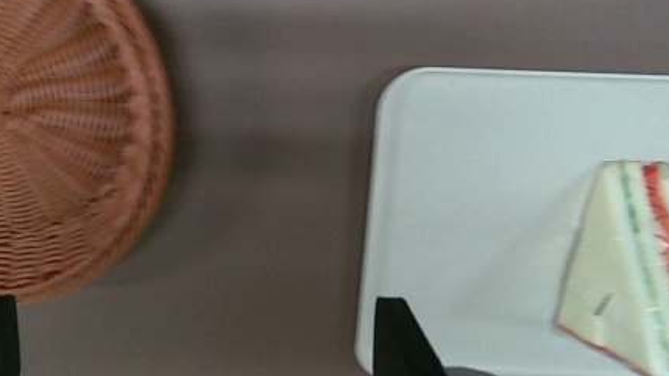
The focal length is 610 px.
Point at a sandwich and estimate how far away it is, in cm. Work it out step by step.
Location: (643, 267)
Edge pixels: (633, 369), (652, 163)
Size in the image = sqrt((652 - 633)**2 + (369 - 163)**2) = 207 px
True size ~ 14.5 cm
Depth = focal length * true size / size in the image = 610 * 14.5 / 207 = 42.7 cm
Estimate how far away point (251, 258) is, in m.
0.482
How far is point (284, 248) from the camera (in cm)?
47.8
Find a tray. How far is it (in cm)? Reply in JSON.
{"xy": [474, 181], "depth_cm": 44.8}
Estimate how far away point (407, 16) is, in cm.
41.7
